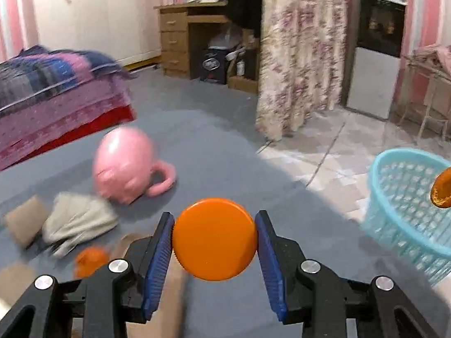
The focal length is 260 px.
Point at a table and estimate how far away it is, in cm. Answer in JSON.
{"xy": [230, 158], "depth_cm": 37.8}
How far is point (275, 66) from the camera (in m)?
1.067
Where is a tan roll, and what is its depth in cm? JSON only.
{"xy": [24, 221], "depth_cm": 23.0}
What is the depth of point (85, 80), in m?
1.053
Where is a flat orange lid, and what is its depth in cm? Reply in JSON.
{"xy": [214, 238], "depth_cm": 10.3}
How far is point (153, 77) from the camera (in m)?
2.518
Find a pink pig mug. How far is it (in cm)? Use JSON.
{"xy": [126, 166], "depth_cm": 28.1}
